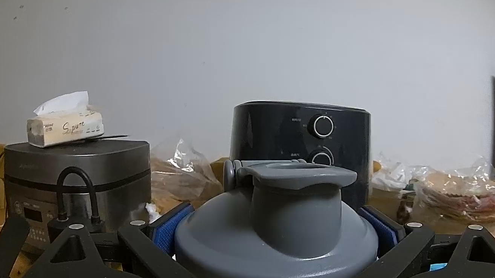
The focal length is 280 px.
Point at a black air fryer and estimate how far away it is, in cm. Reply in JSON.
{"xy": [268, 130], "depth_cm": 45.0}
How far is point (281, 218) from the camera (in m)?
0.087
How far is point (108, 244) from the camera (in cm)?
8.5
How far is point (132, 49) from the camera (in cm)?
79.7
